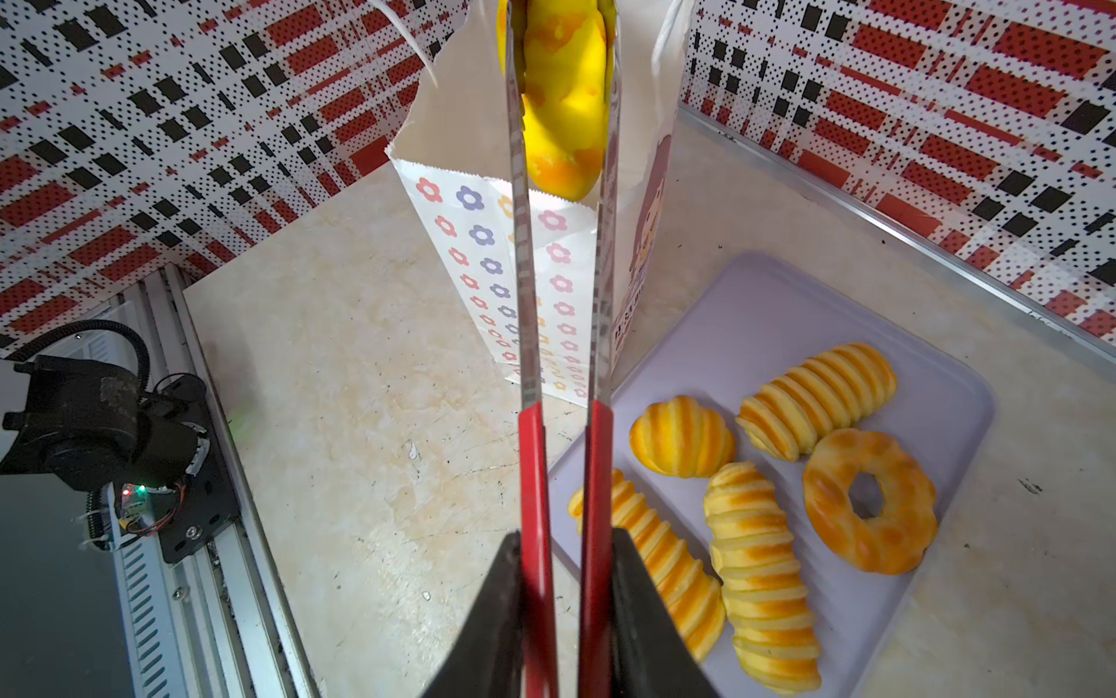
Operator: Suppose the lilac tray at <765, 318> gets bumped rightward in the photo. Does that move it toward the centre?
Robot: no
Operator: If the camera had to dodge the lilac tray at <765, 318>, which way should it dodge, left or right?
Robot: left
